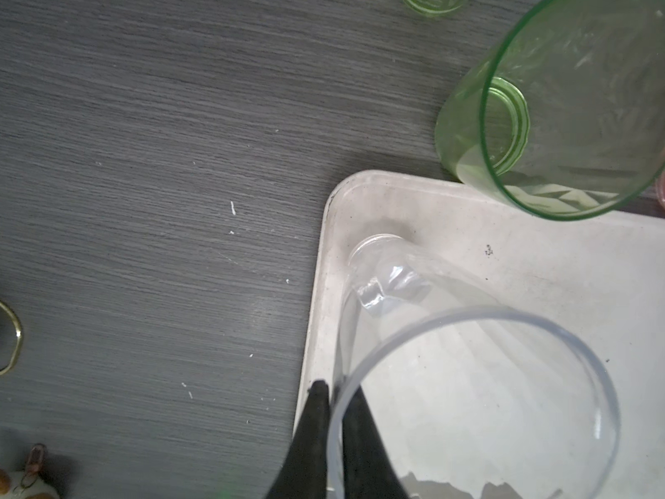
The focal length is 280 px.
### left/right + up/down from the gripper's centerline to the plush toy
Left 27.8 cm and down 21.2 cm

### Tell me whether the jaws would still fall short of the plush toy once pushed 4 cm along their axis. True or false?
True

